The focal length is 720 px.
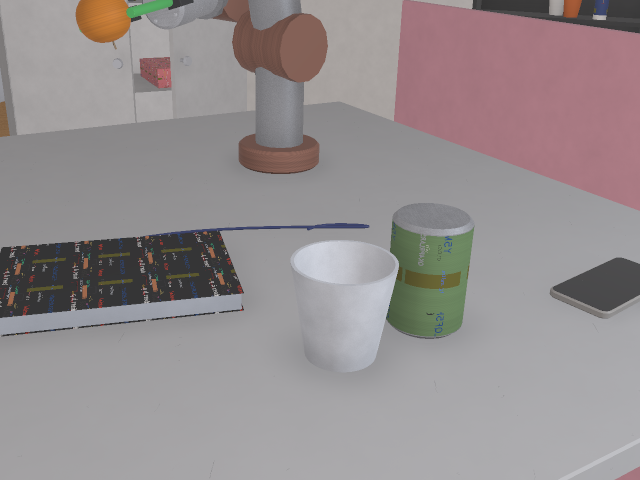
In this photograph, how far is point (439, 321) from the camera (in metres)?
0.654

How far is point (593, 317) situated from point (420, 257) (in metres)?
0.210

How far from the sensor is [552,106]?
4.272 feet

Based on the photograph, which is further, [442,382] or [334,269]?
[334,269]

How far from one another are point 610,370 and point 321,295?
0.876ft

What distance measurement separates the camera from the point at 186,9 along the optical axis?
978 millimetres

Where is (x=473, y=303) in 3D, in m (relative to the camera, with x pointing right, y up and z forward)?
(0.157, -0.065, 0.732)

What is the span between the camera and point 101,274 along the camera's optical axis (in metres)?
0.722

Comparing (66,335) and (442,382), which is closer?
(442,382)

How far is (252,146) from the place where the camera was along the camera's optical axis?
1.113 m

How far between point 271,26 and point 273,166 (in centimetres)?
20.5

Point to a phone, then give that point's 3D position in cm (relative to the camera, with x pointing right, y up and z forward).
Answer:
(602, 288), at (29.7, -5.1, 75.4)

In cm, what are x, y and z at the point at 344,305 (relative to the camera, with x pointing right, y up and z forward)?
(2.0, -5.2, 57.2)

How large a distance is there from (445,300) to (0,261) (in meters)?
0.456

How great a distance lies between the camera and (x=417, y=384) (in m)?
0.597

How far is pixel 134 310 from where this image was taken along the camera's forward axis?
673 mm

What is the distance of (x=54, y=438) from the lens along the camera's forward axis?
0.520 m

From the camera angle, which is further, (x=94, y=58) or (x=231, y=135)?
(x=94, y=58)
